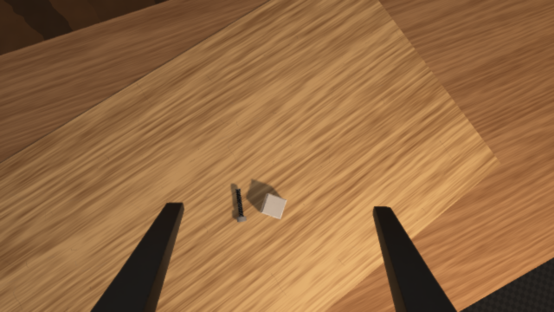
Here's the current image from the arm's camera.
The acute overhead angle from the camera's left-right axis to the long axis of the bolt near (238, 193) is 82°.
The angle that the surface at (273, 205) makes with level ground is 0°.
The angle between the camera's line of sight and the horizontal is 79°.
